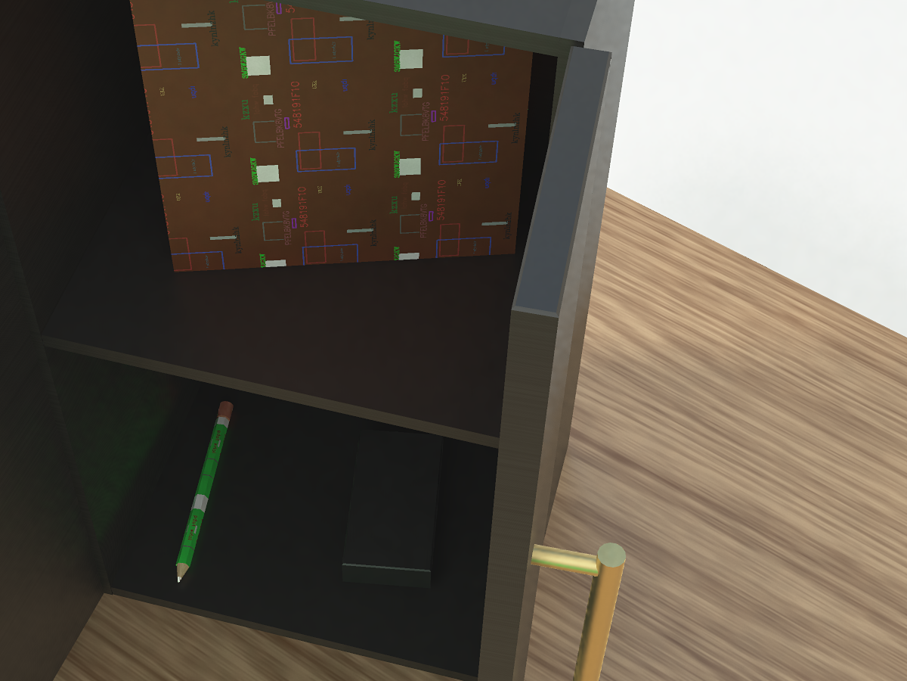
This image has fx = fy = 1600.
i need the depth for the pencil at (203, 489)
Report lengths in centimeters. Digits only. 97.5
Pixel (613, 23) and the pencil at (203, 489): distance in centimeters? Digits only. 45.3
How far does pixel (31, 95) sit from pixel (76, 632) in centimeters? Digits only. 36.2
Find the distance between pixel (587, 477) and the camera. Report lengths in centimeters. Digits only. 100.9
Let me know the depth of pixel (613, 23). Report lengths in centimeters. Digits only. 64.3
